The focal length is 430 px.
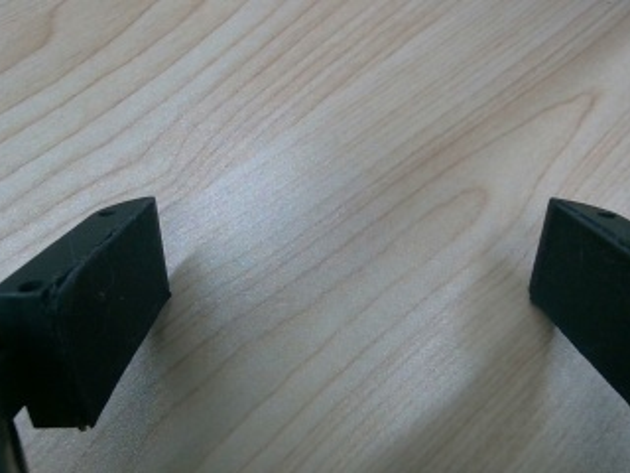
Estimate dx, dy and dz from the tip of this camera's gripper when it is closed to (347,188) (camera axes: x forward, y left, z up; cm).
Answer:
(0.2, -0.2, 0.8)

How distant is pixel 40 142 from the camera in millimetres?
115

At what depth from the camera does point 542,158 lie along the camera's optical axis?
112mm

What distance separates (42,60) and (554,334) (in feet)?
0.513

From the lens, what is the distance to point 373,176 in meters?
0.111

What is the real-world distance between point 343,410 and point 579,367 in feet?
0.173

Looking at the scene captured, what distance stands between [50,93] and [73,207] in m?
0.039

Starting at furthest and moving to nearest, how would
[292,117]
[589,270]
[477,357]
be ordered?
[292,117]
[477,357]
[589,270]

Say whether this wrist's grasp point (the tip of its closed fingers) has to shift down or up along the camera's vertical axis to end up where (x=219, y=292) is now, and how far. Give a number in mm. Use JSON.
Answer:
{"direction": "down", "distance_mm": 18}

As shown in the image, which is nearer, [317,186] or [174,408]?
[174,408]

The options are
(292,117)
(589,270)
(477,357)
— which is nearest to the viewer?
(589,270)

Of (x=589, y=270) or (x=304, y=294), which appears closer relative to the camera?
(x=589, y=270)

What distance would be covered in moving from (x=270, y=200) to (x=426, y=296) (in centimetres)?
4.5

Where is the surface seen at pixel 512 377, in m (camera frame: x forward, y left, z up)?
(0.091, -0.043, -0.030)

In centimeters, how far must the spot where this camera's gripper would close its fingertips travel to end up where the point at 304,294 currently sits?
2.2

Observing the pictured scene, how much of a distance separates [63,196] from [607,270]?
4.69 inches

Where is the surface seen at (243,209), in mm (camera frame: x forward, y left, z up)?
(107, 18, 7)

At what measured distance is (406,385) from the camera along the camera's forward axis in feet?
0.298

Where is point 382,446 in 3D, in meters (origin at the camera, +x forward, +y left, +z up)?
(0.086, -0.014, -0.043)

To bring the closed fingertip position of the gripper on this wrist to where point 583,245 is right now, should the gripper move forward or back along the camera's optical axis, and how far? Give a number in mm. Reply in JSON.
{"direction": "back", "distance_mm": 35}

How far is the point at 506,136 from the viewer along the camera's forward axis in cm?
11.5

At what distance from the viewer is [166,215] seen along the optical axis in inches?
4.21

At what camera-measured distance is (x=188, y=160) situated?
113mm

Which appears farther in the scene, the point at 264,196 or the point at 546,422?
the point at 264,196

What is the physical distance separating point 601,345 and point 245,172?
0.280 ft

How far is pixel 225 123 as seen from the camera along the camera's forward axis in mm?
117

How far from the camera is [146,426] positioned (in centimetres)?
8.8
